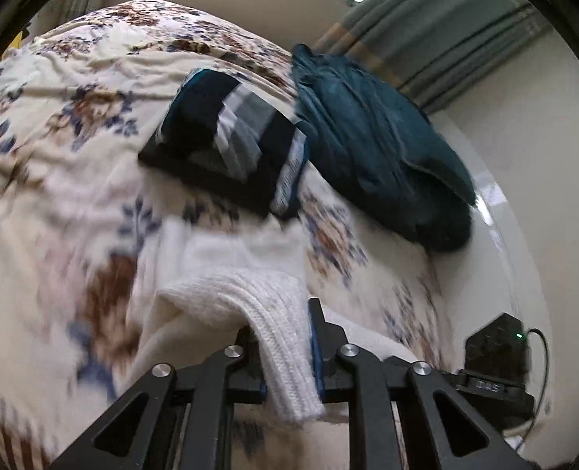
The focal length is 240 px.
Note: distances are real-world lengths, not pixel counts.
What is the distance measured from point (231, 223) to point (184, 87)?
242 mm

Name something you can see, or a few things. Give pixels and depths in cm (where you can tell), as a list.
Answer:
- floral blanket (73, 107)
- white knit garment (271, 316)
- folded dark striped garment (228, 142): 32.4 cm
- crumpled teal cloth (371, 146): 52.1 cm

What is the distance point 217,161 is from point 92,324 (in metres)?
0.288

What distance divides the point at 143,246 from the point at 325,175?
1.433ft

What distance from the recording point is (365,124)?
537 mm

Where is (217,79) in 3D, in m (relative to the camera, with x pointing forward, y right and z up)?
(0.349, -0.130, 0.283)

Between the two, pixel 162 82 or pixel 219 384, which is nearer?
pixel 219 384

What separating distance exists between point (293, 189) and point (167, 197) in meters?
0.219

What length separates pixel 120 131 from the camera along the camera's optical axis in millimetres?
300

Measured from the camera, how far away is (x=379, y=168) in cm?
50.2

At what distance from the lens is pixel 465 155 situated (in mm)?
833

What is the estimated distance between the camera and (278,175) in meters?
0.410

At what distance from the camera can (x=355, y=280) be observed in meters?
0.463

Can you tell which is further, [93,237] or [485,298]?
[485,298]

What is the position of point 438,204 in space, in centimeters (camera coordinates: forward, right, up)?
(59.1, 43.4, 9.0)

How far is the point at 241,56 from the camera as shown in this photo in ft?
1.884

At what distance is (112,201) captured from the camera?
25.6cm
